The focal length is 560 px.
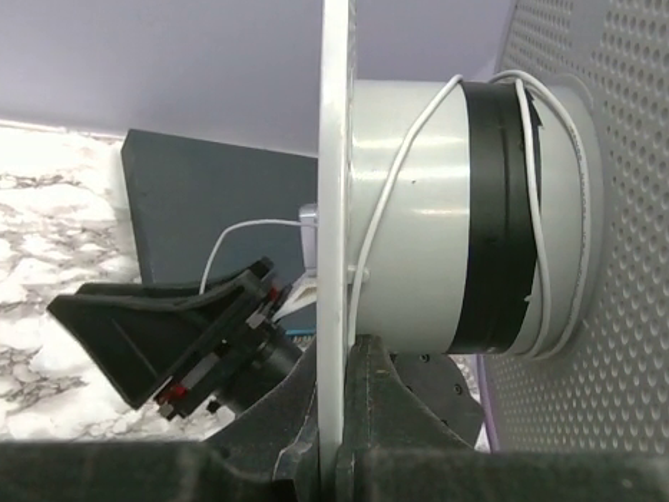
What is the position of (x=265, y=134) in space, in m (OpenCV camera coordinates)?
(-0.103, -0.177, 0.872)

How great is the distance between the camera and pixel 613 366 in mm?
119

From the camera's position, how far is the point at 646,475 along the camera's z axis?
32 mm

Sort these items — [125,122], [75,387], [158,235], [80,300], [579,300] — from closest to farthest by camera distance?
[579,300]
[80,300]
[75,387]
[158,235]
[125,122]

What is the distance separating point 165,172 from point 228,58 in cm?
16.4

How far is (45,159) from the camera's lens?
69.7 centimetres

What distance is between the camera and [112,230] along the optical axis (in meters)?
0.691

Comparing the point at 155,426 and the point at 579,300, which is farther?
the point at 155,426

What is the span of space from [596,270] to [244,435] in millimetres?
92

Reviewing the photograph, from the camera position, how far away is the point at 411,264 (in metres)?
0.133

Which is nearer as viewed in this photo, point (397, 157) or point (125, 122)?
point (397, 157)

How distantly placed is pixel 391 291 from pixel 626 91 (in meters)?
0.070

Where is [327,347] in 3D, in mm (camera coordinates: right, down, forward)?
(-1, 14, 83)

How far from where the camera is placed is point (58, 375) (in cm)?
57.2

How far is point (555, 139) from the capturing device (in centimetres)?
13.3

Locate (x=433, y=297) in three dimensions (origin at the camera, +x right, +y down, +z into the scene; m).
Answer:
(0.024, 0.011, 0.137)

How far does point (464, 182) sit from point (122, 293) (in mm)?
270

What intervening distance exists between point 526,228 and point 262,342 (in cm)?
21.4

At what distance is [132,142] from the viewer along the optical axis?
72.5 centimetres

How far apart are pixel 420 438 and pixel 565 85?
0.115m

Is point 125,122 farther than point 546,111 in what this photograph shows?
Yes

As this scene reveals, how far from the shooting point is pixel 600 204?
0.128 meters

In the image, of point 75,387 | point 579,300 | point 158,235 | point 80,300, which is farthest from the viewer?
point 158,235
